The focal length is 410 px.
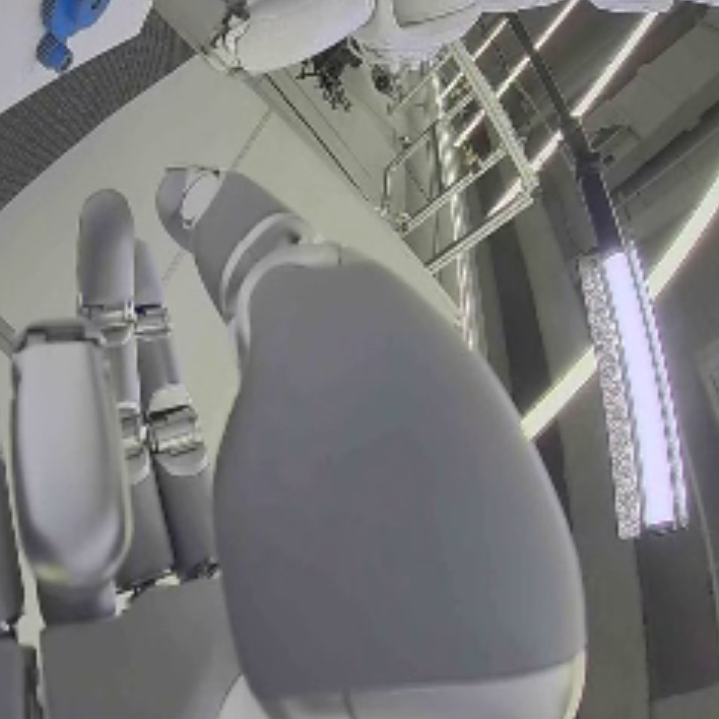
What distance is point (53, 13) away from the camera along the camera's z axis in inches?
6.33

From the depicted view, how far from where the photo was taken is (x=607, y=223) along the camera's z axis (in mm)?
671

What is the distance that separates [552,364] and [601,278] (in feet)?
6.062

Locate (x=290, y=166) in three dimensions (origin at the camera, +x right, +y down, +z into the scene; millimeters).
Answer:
(-198, -478, 1202)

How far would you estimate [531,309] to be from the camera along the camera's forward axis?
2.559m

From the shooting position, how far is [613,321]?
61.6 cm

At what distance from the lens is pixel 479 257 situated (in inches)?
116.96

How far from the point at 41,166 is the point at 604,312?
0.799 metres

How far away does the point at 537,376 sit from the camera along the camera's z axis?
94.06 inches

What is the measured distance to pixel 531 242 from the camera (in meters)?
2.704

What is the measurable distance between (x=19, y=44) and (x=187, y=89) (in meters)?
0.988

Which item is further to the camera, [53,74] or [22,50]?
[53,74]

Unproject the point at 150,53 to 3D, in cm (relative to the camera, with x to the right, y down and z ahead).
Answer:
(-24.3, -30.8, 40.6)

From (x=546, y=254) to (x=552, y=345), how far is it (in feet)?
1.707

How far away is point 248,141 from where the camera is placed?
112.1 centimetres

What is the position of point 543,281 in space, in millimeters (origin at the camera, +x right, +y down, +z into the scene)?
(1192, -375, 2546)

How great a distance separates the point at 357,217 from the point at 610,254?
33.06 inches

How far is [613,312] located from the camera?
0.621m

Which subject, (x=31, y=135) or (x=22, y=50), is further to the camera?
(x=31, y=135)

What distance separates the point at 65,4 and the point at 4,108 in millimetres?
82
